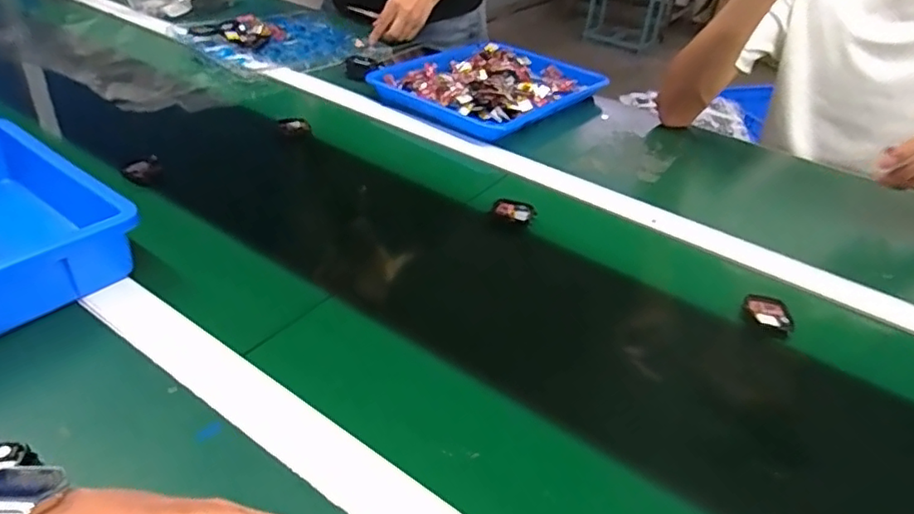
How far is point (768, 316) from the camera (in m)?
0.541
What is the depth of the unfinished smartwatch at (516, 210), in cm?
64.9
